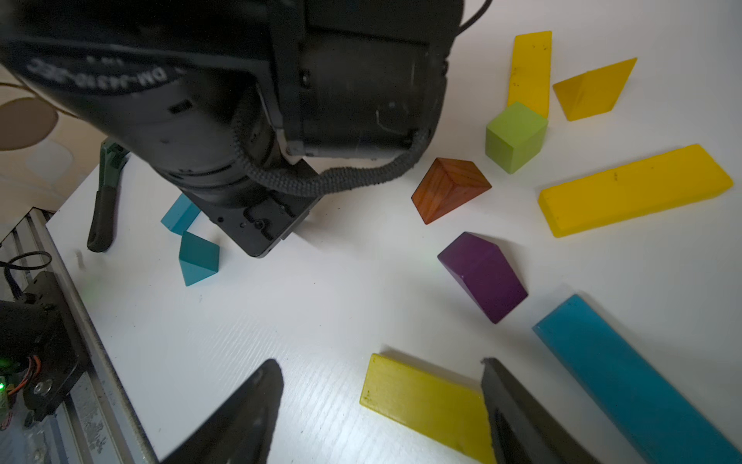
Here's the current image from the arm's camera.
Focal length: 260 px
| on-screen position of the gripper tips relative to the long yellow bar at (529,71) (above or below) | Below |
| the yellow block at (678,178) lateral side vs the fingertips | Right |
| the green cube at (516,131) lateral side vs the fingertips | Right |
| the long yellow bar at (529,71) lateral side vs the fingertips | Right |
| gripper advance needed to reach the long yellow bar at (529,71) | 19 centimetres |
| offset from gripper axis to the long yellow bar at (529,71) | Right: 13 centimetres and up: 10 centimetres |
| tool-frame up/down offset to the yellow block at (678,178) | Up: 4 centimetres |
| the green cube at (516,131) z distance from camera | 19 centimetres |
